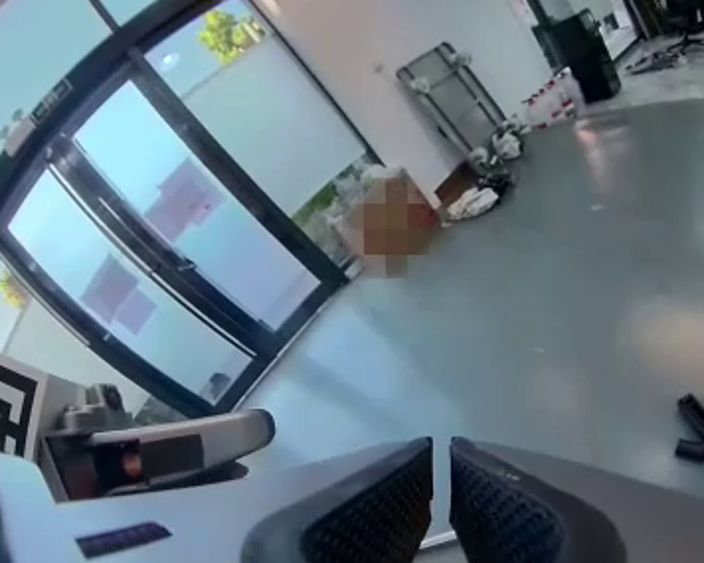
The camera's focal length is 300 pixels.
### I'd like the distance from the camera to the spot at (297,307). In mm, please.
roughly 2565 millimetres

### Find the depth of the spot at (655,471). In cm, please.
roughly 35.9 centimetres

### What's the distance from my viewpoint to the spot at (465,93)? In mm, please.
roughly 2205 millimetres

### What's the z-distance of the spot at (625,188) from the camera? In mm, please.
roughly 978 millimetres

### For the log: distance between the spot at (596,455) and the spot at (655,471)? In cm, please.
roughly 15.3 centimetres

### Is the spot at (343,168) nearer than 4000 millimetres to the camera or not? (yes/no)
yes

